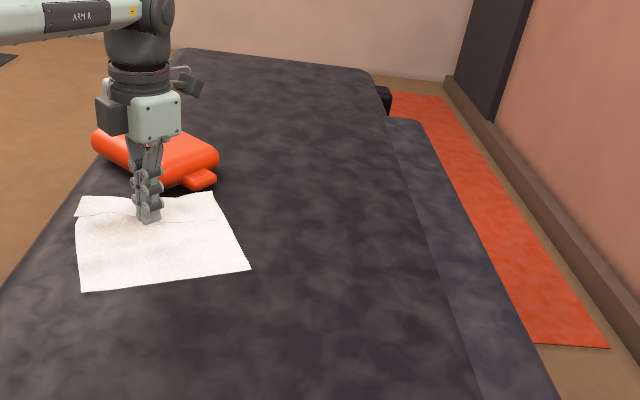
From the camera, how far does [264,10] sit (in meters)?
3.01

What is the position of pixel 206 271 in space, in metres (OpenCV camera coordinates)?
(-0.140, 0.088, 0.647)

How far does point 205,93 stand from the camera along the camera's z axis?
3.816 ft

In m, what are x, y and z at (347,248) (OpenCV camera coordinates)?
(0.038, 0.068, 0.731)

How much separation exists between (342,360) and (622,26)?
1.61 meters

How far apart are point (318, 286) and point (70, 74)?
2.35 metres

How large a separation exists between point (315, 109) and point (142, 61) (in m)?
0.66

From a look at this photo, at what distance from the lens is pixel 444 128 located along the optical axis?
257.7cm

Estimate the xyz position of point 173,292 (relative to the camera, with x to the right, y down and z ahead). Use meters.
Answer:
(-0.170, 0.107, 0.609)

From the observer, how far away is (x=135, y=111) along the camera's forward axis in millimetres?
549

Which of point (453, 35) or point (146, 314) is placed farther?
point (453, 35)

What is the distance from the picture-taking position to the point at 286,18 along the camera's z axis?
3041mm

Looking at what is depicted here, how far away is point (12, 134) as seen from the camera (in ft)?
6.38

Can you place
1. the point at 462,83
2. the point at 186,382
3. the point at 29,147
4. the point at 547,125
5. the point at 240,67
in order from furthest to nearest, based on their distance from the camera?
1. the point at 462,83
2. the point at 547,125
3. the point at 29,147
4. the point at 240,67
5. the point at 186,382

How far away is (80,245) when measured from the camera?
657mm

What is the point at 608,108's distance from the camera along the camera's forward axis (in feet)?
5.52

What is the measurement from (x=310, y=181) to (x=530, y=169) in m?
1.54

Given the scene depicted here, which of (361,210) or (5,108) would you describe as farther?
(5,108)

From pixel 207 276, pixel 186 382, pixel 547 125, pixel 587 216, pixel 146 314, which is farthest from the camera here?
pixel 547 125

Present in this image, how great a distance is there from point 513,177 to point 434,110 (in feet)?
2.53

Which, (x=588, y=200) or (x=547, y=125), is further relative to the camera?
(x=547, y=125)

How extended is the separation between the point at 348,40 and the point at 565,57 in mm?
1435

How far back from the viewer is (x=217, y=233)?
0.71 m
